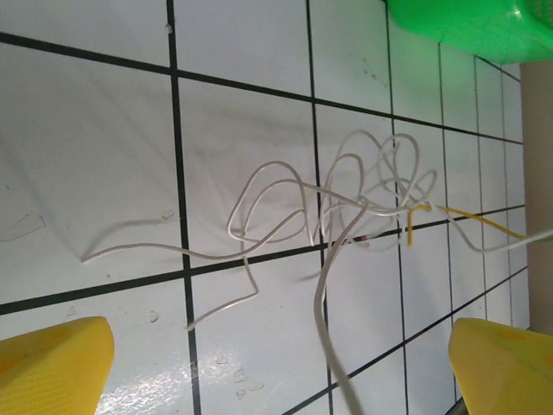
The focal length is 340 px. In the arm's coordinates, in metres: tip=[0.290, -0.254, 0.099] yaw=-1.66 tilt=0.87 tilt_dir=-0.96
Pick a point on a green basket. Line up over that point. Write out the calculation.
Green basket: pixel (499, 30)
Spot straight below the gripper: (152, 290)
Error right in the image ≈ 0.258 m
Error up in the image ≈ 0.193 m
Image right, in the arm's axes = (cos(yaw), sin(yaw)) = (cos(-1.66), sin(-1.66)) = (-0.089, -0.996)
Image up, in the arm's axes = (-sin(yaw), cos(yaw)) = (0.996, -0.089)
Move = error right × image right + error up × image up = 0.258 × (-0.089, -0.996) + 0.193 × (0.996, -0.089) = (0.169, -0.274) m
Goal = tip + move = (0.290, -0.254) + (0.169, -0.274) = (0.459, -0.528) m
Distance to move = √(0.169² + (-0.274)²) = 0.322 m
Lined up already (within 0.02 m)? 0.322 ≥ 0.02, so no
